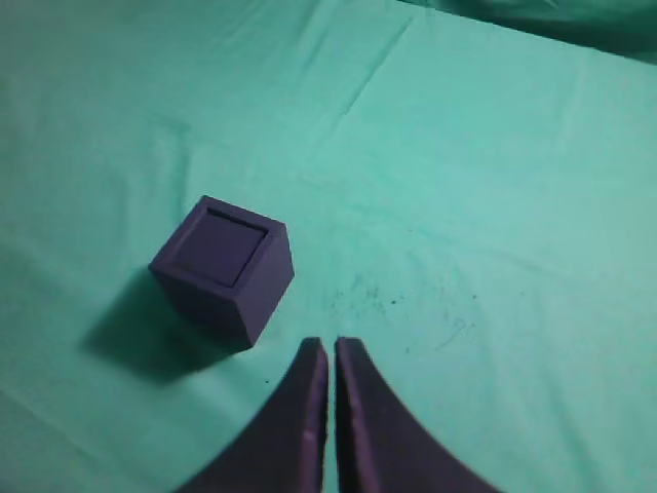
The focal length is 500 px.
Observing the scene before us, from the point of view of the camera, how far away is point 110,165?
571mm

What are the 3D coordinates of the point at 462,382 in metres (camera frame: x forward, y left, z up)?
(0.408, -0.106, -0.125)

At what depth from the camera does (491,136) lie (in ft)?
1.88

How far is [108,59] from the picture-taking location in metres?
0.70

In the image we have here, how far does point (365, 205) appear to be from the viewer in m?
0.52

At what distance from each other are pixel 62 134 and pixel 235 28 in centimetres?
27.9

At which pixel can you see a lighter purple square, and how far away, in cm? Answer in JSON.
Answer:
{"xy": [223, 248], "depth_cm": 39.9}

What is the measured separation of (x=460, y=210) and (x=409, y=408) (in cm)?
20.9

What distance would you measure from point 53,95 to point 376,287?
1.628 ft

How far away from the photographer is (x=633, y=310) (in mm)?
441

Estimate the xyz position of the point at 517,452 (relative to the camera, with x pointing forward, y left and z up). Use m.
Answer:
(0.377, -0.139, -0.167)

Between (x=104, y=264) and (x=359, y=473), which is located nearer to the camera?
(x=359, y=473)

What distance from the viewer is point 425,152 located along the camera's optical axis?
0.56 meters

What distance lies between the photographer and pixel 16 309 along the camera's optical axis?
46.1 centimetres

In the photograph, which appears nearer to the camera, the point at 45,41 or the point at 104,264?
the point at 104,264

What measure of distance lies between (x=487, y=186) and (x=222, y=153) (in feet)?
0.97

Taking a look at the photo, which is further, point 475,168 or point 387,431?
point 475,168

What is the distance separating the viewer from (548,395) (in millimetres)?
401
